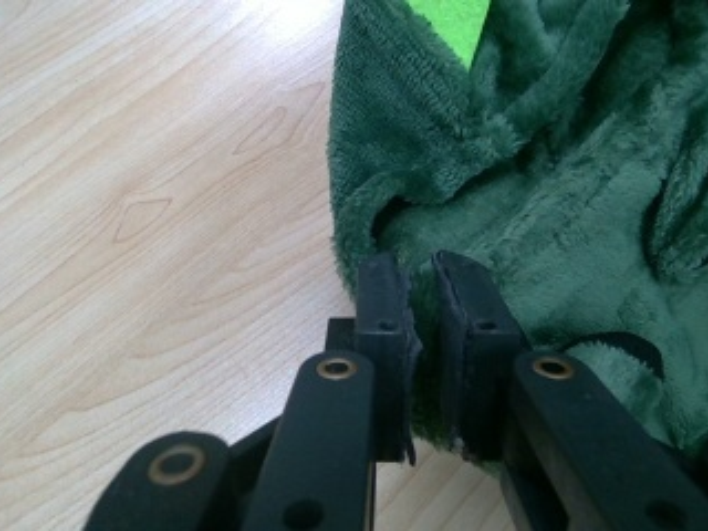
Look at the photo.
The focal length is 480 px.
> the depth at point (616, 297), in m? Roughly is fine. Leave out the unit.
0.11
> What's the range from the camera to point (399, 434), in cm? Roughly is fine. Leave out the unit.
8
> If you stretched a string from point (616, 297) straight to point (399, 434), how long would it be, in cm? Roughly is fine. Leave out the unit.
7
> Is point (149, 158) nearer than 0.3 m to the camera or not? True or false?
true
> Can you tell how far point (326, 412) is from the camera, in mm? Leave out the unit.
63
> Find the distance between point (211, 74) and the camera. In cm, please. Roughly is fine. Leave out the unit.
26
